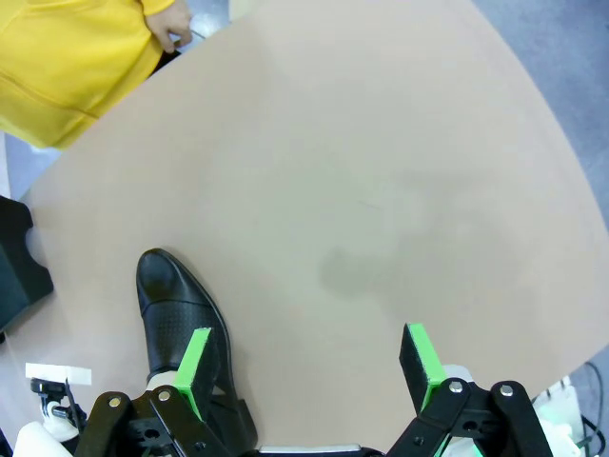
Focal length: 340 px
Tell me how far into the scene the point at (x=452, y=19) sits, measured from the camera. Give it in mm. 341mm
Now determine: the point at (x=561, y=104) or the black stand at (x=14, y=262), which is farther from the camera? The point at (x=561, y=104)
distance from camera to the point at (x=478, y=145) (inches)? 13.2in
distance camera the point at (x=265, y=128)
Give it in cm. 38.1cm
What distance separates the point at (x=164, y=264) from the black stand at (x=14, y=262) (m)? 0.270m
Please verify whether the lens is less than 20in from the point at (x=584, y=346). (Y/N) Y
